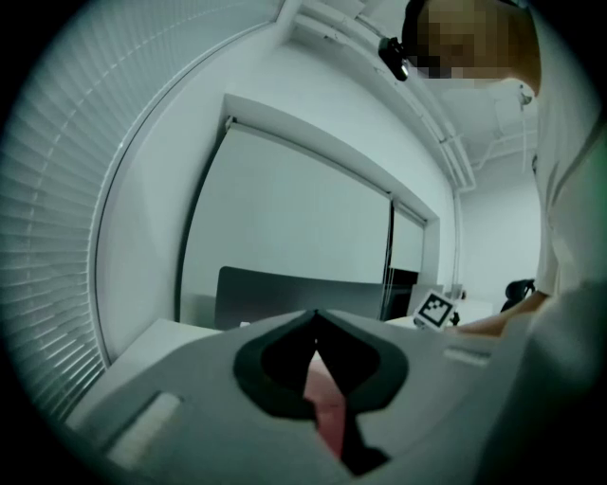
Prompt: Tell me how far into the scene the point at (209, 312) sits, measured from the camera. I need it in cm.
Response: 55.3 cm

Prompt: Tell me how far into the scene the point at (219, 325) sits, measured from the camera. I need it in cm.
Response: 41.9 cm

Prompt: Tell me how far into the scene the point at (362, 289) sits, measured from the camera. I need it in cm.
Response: 69.4 cm

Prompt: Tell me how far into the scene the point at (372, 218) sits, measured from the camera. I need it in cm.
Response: 102.1 cm

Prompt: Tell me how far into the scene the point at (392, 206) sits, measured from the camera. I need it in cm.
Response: 118.5 cm

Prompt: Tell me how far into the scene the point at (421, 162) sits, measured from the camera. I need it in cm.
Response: 122.8 cm

